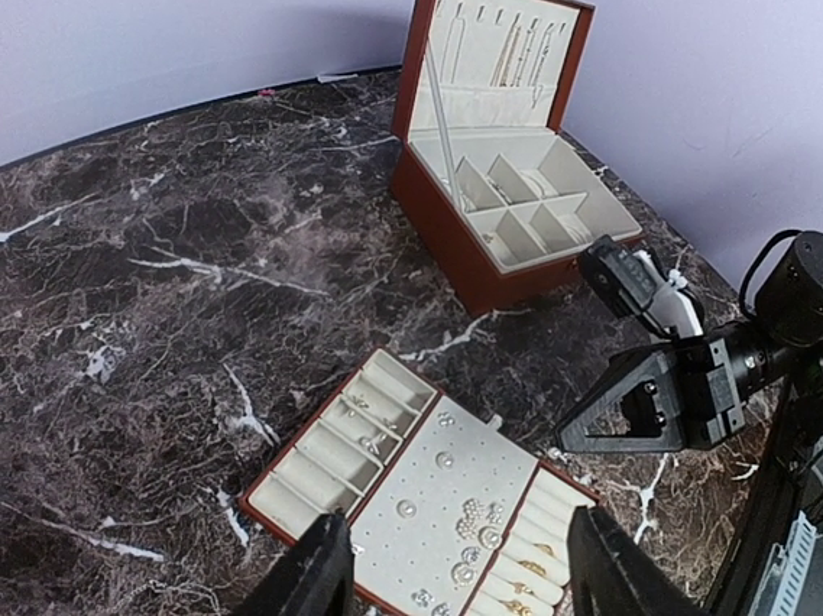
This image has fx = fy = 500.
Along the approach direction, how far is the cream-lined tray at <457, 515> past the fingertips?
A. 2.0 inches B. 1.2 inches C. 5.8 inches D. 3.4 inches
C. 5.8 inches

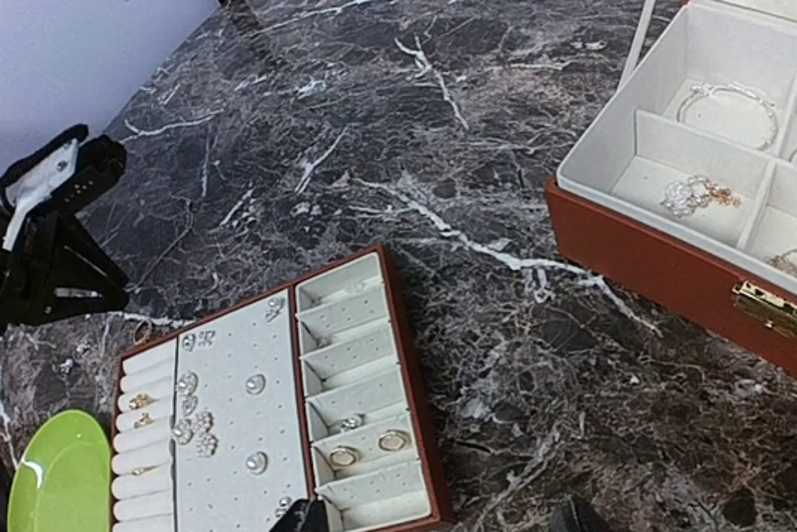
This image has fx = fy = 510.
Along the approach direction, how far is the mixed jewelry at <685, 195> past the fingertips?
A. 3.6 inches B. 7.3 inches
B. 7.3 inches

